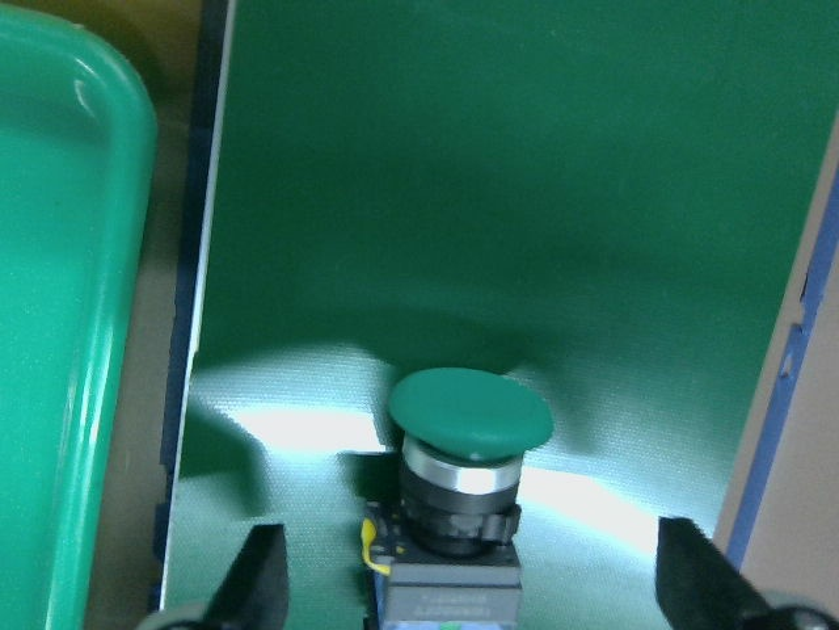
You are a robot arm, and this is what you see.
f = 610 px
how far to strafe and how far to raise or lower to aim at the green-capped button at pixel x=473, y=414 Right 0.0 inches / up 1.5 inches.
